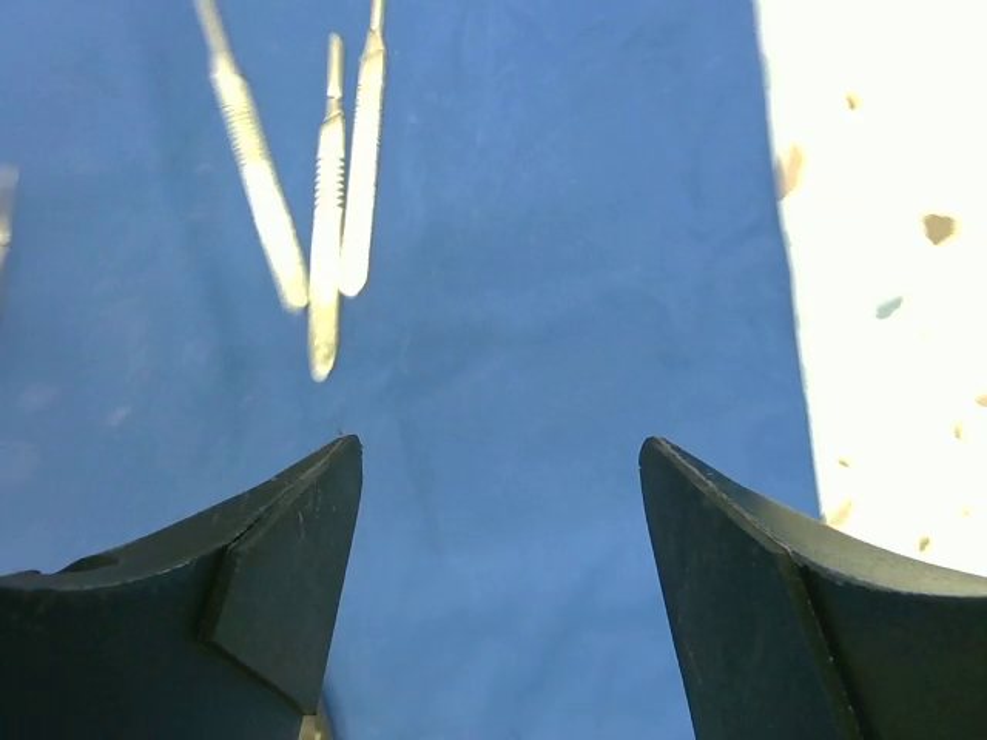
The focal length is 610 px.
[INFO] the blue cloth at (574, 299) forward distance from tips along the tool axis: 11.2 cm
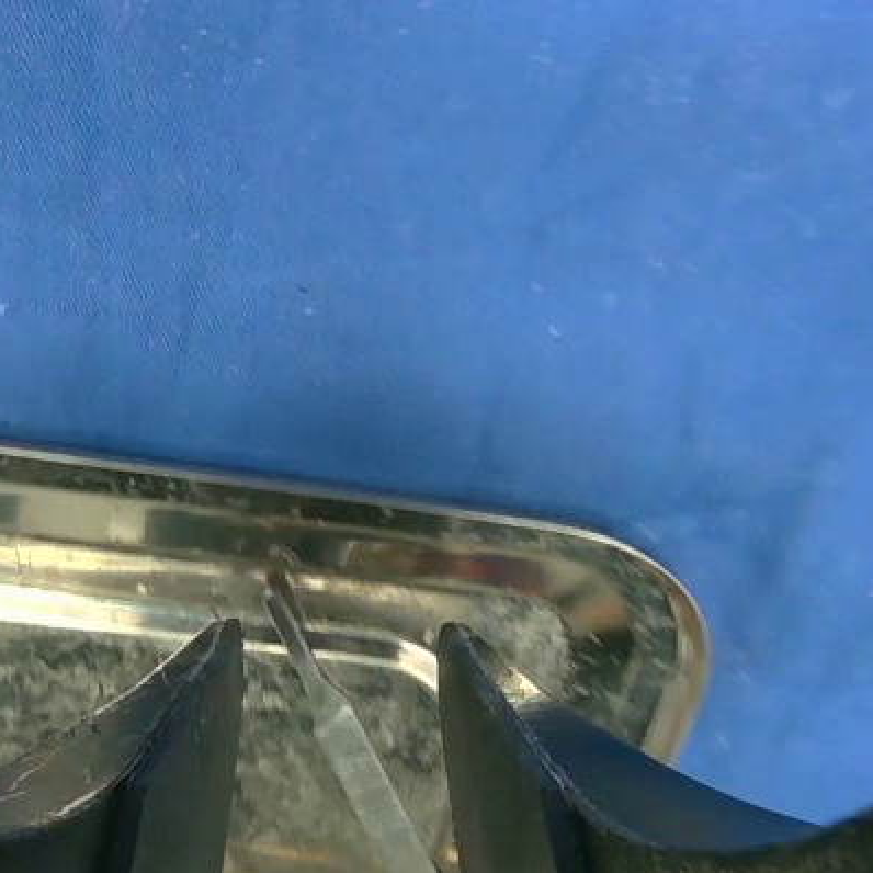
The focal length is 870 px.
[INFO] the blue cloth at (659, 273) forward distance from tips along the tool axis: 3.5 cm
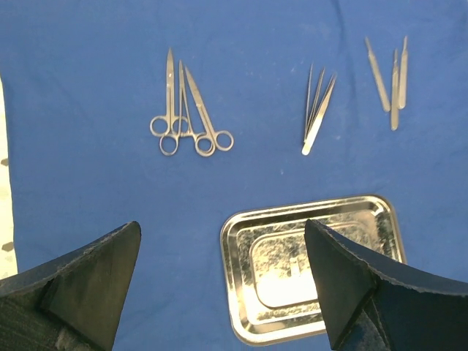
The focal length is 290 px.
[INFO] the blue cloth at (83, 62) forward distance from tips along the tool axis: 30.1 cm
